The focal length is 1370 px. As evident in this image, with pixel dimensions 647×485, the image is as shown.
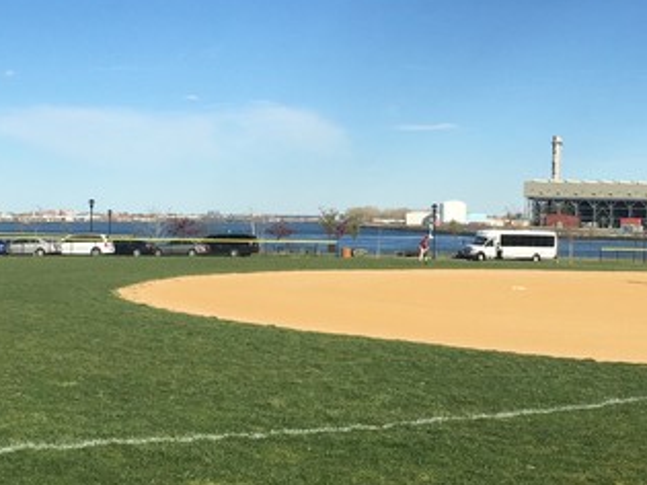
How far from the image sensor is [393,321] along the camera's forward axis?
28698 mm

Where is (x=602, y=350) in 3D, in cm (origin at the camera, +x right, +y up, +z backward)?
(448, -171, -2126)

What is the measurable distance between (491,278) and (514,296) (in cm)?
1333

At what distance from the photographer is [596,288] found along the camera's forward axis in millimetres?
44392

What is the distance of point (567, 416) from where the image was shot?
12.9 meters

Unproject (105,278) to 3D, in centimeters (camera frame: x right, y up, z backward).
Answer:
(-631, -126, -4932)

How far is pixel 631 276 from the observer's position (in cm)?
5730

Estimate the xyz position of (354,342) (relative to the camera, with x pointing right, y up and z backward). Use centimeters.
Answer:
(71, -158, -2215)

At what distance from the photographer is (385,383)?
1592 centimetres

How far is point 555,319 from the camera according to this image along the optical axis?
29.3 metres

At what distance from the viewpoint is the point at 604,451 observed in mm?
10559

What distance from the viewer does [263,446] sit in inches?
442

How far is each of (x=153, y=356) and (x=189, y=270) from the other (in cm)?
3963

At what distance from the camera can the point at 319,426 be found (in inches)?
488
